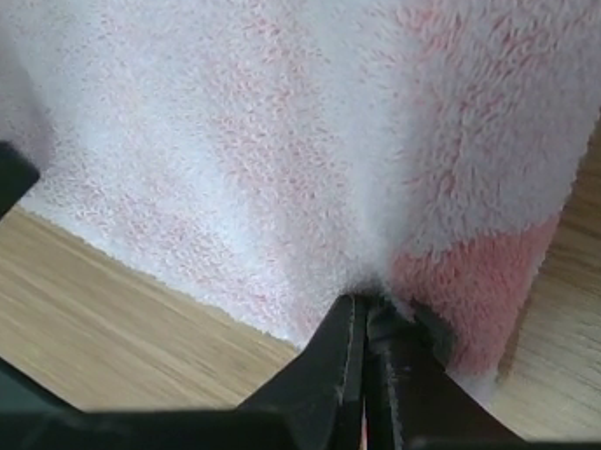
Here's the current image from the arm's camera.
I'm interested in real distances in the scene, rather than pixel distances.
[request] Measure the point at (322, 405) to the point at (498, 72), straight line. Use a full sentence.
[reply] Measured point to point, the point at (322, 405) and the point at (498, 72) are 0.055m apart.
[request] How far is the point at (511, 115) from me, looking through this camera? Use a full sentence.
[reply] In this image, the depth of the point at (511, 115) is roughly 0.104m.
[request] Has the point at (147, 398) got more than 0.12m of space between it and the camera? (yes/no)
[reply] yes
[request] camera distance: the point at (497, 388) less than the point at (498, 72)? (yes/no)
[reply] no
